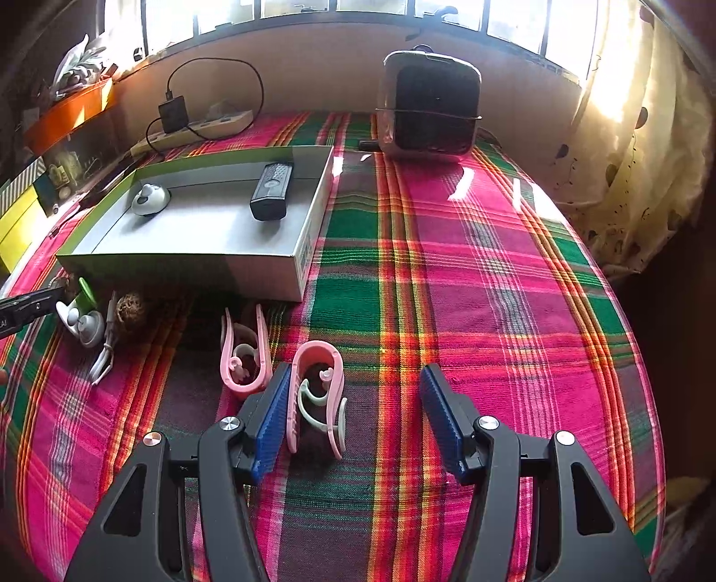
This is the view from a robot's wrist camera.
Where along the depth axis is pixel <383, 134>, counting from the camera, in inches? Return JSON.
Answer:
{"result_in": 10.3}
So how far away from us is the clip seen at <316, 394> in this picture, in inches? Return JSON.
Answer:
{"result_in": 4.7}
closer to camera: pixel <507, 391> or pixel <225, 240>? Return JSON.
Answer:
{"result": "pixel <507, 391>"}
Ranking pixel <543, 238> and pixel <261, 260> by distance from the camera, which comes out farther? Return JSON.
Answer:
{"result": "pixel <543, 238>"}
